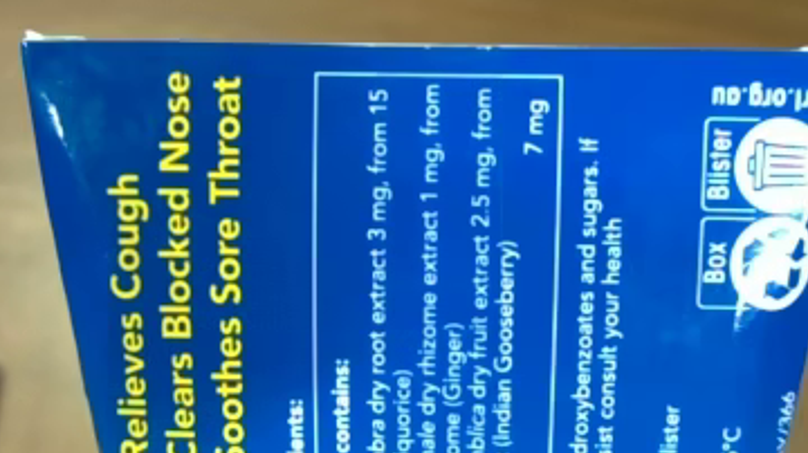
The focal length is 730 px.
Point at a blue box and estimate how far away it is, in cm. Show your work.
Position in the image: (445, 261)
Endpoints: (84, 371), (800, 380)
Size in the image = √((800 - 84)² + (380 - 371)²) = 716 px
Real size ≈ 7.9 cm
Depth = focal length · real size / size in the image = 730 · 7.9 / 716 = 8.1 cm
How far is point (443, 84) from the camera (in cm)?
7.5
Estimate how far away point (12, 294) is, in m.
0.360
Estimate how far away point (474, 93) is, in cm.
7.5
